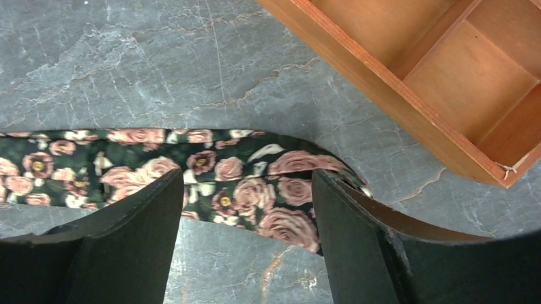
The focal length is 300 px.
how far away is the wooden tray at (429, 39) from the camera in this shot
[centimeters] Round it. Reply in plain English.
The camera sees the wooden tray at a depth of 19 centimeters.
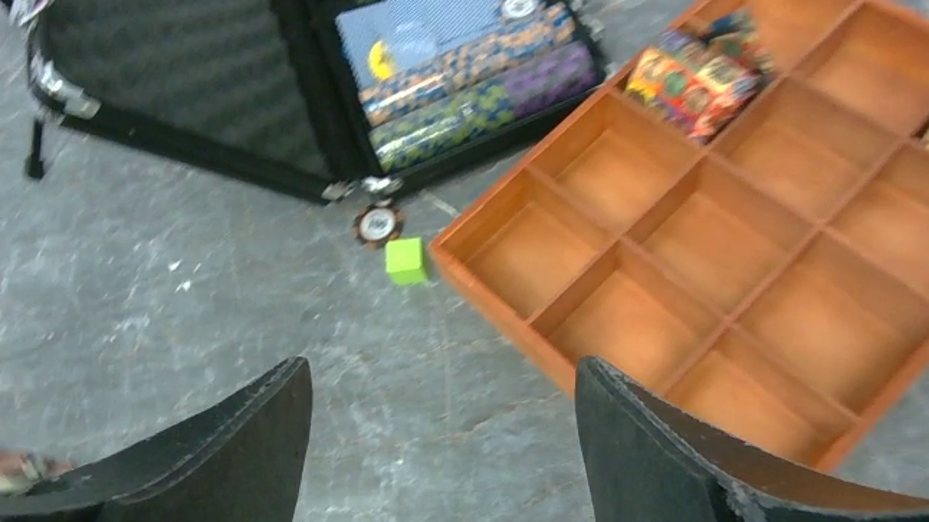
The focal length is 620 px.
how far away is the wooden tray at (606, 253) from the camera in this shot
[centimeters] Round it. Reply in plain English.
The camera sees the wooden tray at a depth of 39 centimeters.
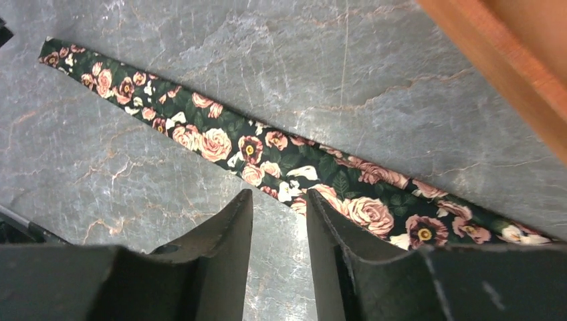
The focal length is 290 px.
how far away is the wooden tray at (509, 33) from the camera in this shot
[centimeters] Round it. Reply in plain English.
The camera sees the wooden tray at a depth of 12 centimeters.
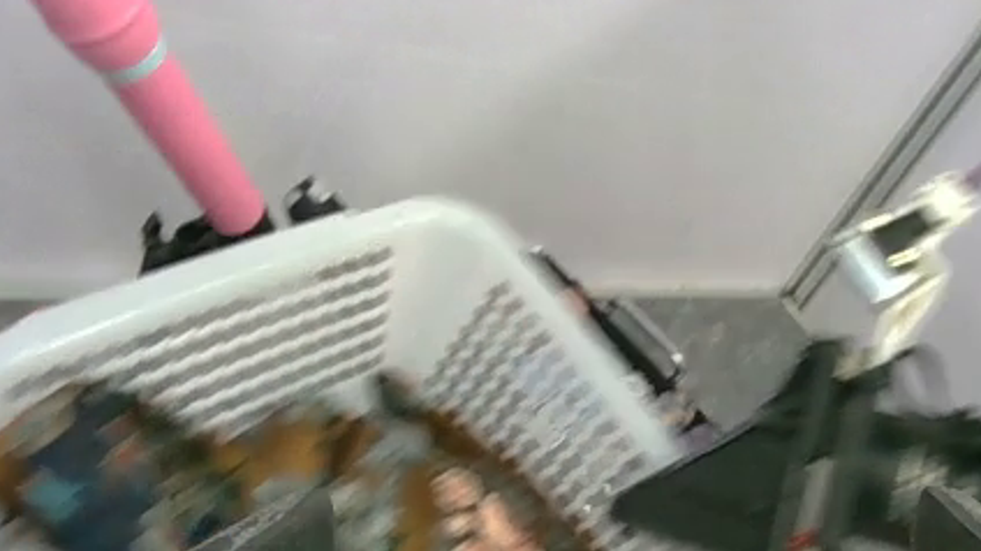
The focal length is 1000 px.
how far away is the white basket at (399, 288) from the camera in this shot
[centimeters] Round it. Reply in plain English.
The camera sees the white basket at a depth of 47 centimeters.
